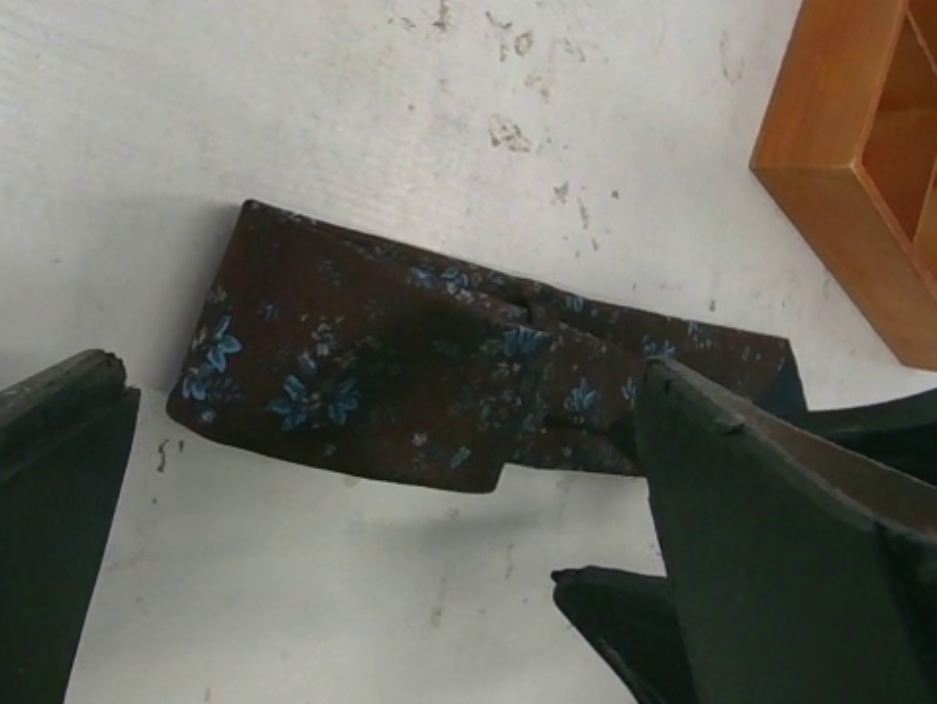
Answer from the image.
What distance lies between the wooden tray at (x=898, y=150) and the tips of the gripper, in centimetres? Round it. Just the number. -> 40
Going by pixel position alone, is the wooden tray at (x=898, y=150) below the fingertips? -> no
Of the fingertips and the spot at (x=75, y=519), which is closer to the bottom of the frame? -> the spot at (x=75, y=519)
